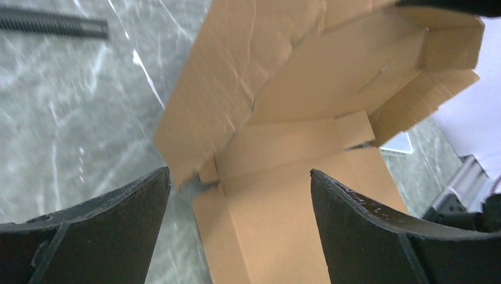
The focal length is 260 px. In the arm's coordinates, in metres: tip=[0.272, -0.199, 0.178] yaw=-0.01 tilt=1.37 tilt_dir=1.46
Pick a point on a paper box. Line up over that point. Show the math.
Paper box: at (314, 75)
Spot straight below the gripper: (180, 218)
Error right in the image ≈ 0.112 m
Error up in the image ≈ 0.155 m
Image right, in the arm's axes = (cos(yaw), sin(yaw)) = (cos(-0.01), sin(-0.01)) = (1.000, -0.010)
Image up, in the arm's axes = (-sin(yaw), cos(yaw)) = (0.010, 1.000)
Move = error right × image right + error up × image up = 0.112 × (1.000, -0.010) + 0.155 × (0.010, 1.000) = (0.114, 0.154) m
Goal = tip + move = (0.272, -0.199) + (0.114, 0.154) = (0.386, -0.045) m
Distance to move = √(0.114² + 0.154²) = 0.192 m
Lined up already (within 0.02 m)? 0.192 ≥ 0.02, so no
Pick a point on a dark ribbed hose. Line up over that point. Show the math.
Dark ribbed hose: at (30, 21)
Spot straight below the gripper: (180, 218)
Error right in the image ≈ -0.189 m
Error up in the image ≈ 0.185 m
Image right, in the arm's axes = (cos(yaw), sin(yaw)) = (cos(-0.01), sin(-0.01)) = (1.000, -0.010)
Image up, in the arm's axes = (-sin(yaw), cos(yaw)) = (0.010, 1.000)
Move = error right × image right + error up × image up = -0.189 × (1.000, -0.010) + 0.185 × (0.010, 1.000) = (-0.187, 0.187) m
Goal = tip + move = (0.272, -0.199) + (-0.187, 0.187) = (0.085, -0.012) m
Distance to move = √((-0.187)² + 0.187²) = 0.264 m
Lined up already (within 0.02 m)? 0.264 ≥ 0.02, so no
